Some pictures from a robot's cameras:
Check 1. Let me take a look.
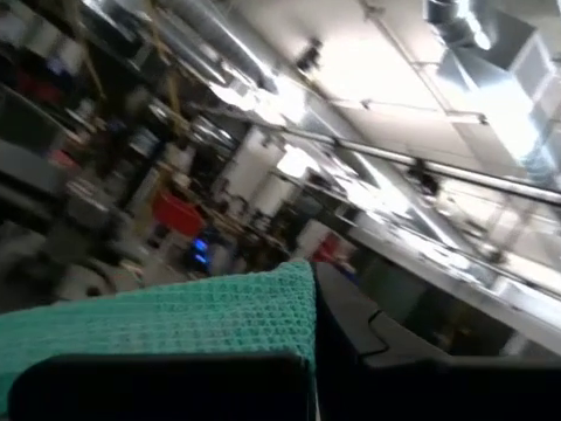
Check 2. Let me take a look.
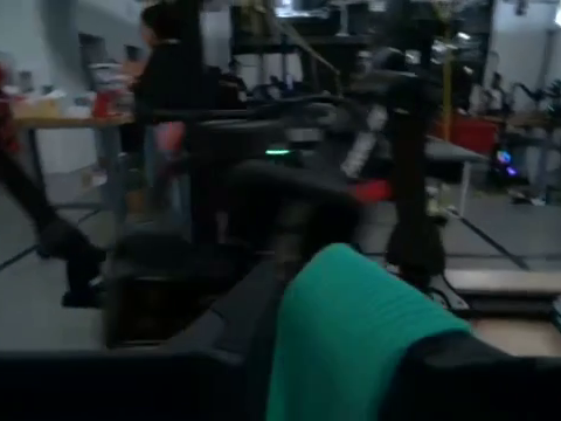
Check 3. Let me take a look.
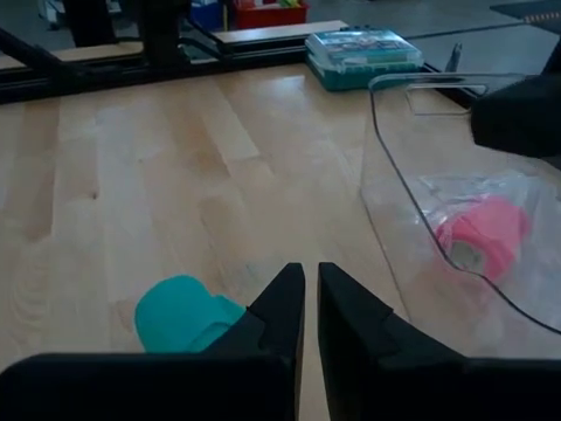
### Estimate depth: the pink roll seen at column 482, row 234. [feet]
about 1.1 feet

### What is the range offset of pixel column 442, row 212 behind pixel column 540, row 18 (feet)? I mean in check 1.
about 10.2 feet

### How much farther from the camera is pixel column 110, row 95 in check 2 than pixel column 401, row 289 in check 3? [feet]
7.7 feet

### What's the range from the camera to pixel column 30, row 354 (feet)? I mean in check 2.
about 0.1 feet

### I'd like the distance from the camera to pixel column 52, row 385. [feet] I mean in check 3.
about 0.1 feet

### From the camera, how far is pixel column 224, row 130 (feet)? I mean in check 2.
about 0.8 feet

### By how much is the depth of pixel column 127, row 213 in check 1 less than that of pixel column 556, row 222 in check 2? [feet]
7.0 feet

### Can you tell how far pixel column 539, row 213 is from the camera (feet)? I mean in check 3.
about 1.2 feet

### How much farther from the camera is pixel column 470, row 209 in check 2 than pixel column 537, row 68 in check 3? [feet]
3.9 feet

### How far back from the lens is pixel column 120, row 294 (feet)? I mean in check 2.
about 0.6 feet

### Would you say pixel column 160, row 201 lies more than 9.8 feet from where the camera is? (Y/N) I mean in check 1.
Y

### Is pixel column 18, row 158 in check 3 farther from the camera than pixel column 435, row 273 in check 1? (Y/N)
N

